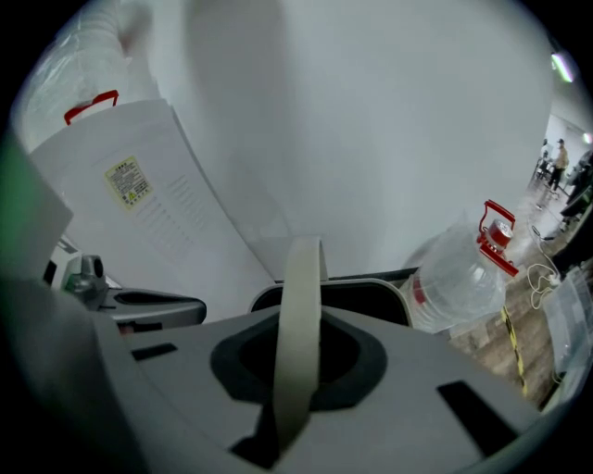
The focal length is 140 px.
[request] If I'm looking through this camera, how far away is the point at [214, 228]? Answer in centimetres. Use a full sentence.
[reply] The point at [214, 228] is at a depth of 31.9 cm.
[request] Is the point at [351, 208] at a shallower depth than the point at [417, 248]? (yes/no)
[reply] yes
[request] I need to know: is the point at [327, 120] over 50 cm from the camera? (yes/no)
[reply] no
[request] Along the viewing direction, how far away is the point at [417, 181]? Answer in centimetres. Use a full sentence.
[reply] Seen from the camera, the point at [417, 181] lies at a depth of 26.5 cm.
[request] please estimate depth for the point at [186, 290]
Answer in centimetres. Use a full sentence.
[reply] The point at [186, 290] lies at roughly 22.1 cm from the camera.
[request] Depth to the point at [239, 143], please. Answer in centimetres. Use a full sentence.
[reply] The point at [239, 143] has a depth from the camera of 24.1 cm.
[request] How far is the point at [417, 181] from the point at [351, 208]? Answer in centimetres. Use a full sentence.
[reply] Measured in 3D, the distance from the point at [417, 181] to the point at [351, 208] is 18.1 cm.
